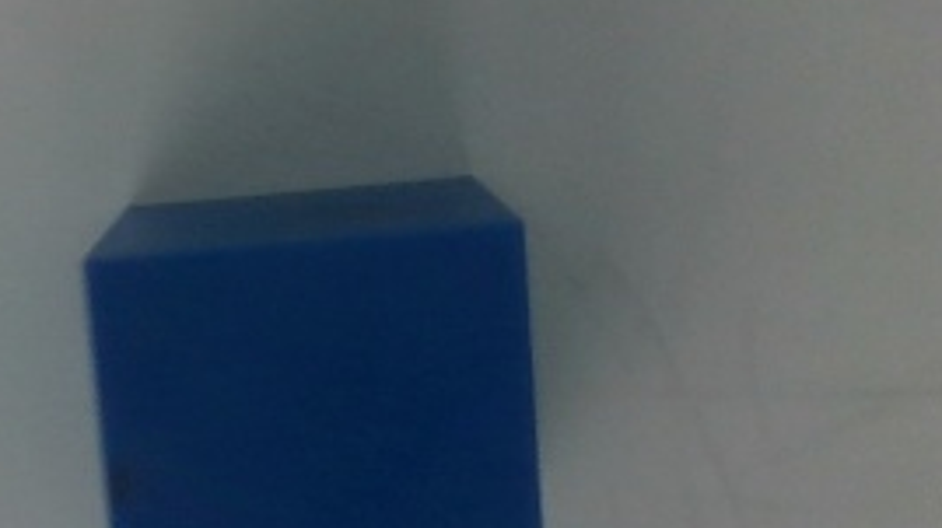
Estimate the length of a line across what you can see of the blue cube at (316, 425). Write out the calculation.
Physical size ~ 4.7 cm
Edges: (102, 442), (535, 409)
Apparent size = sqrt((535 - 102)**2 + (442 - 409)**2) = 434 px
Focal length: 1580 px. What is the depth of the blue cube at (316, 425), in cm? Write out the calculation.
Depth = focal length * physical size / apparent size = 1580 * 4.7 / 434 = 17.1 cm
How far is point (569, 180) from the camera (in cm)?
21.4
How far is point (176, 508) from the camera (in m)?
0.172
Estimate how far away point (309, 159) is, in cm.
21.4
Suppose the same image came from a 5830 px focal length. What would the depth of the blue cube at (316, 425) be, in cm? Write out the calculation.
Depth = focal length * physical size / apparent size = 5830 * 4.7 / 434 = 63.1 cm
